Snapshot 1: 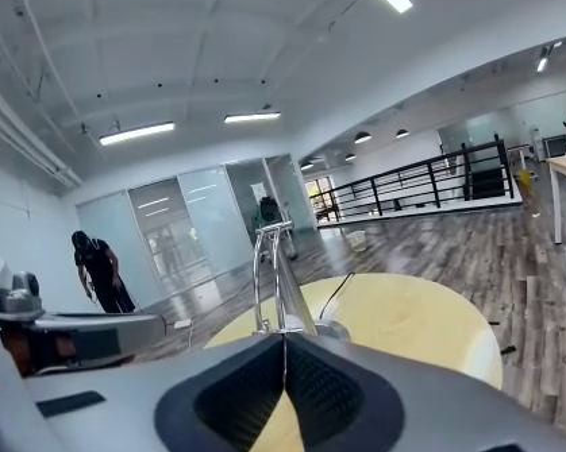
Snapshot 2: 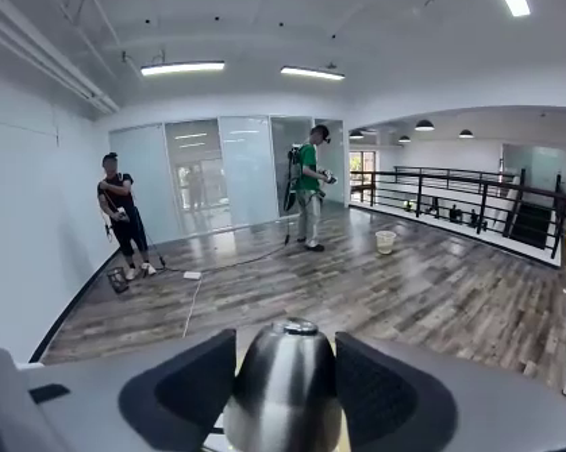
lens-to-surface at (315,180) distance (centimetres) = 288
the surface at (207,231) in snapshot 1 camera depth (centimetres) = 455
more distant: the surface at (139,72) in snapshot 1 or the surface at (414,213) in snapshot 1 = surface at (414,213) in snapshot 1
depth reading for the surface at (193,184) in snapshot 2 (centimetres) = 414
